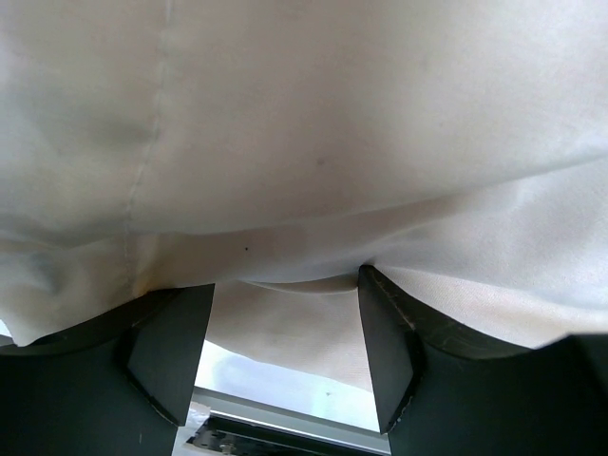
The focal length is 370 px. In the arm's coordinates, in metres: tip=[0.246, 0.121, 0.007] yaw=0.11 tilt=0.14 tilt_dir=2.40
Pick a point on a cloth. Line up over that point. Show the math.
Cloth: pixel (262, 147)
Where the gripper would land: (283, 273)
Error right in the image ≈ -0.003 m
Error up in the image ≈ 0.061 m
Image right, in the arm's axes = (cos(yaw), sin(yaw)) = (cos(0.11), sin(0.11)) = (0.994, 0.110)
Image up, in the arm's axes = (-sin(yaw), cos(yaw)) = (-0.110, 0.994)
Move = error right × image right + error up × image up = -0.003 × (0.994, 0.110) + 0.061 × (-0.110, 0.994) = (-0.010, 0.060) m
Target = tip + move = (0.246, 0.121) + (-0.010, 0.060) = (0.236, 0.181) m
Length of the move = √((-0.010)² + 0.060²) = 0.061 m
Lined up already (within 0.02 m)? 0.061 ≥ 0.02, so no
